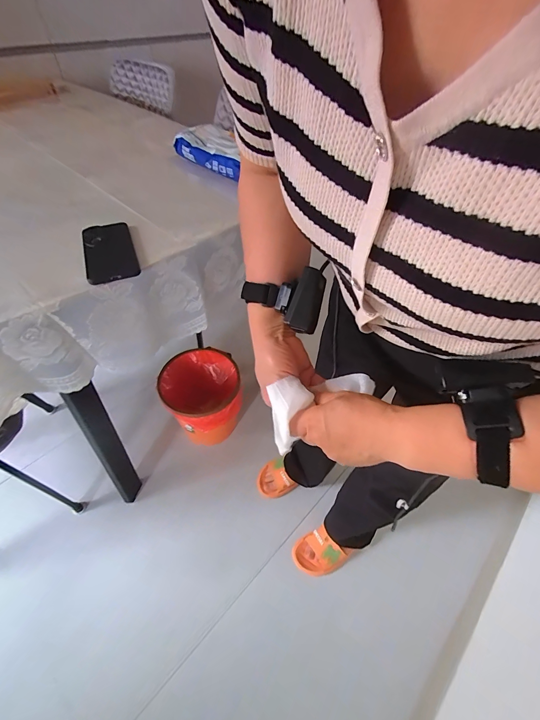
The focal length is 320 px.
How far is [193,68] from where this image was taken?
1118 mm

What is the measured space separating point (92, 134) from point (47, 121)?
0.167 m

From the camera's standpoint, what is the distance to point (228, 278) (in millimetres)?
666

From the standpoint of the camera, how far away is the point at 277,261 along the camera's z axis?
37.1cm

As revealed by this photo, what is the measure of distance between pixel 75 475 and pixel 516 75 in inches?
51.09

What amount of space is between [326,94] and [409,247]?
90 mm

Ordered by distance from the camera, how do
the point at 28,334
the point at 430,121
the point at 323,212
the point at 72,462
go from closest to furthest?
1. the point at 430,121
2. the point at 323,212
3. the point at 28,334
4. the point at 72,462

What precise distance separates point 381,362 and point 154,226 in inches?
18.79

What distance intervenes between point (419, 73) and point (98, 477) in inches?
47.81

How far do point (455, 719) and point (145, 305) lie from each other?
144.3 centimetres

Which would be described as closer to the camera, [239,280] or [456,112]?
[456,112]

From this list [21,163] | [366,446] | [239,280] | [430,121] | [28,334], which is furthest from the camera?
[21,163]

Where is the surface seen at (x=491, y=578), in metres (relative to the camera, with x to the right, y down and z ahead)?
(0.618, 0.610, 0.883)

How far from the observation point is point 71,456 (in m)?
1.083

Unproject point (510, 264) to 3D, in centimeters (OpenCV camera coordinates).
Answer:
(10.7, -4.3, 14.1)

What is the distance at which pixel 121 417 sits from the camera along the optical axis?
1.145 meters

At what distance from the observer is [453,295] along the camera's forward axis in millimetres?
169

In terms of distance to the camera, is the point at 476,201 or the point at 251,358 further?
the point at 251,358

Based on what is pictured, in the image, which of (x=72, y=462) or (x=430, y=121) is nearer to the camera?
(x=430, y=121)

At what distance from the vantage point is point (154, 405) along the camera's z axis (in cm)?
124.3

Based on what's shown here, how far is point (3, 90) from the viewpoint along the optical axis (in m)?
0.874

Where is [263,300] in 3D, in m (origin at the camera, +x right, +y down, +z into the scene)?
(-0.008, -0.071, 0.377)

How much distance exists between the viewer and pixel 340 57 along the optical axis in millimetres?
149
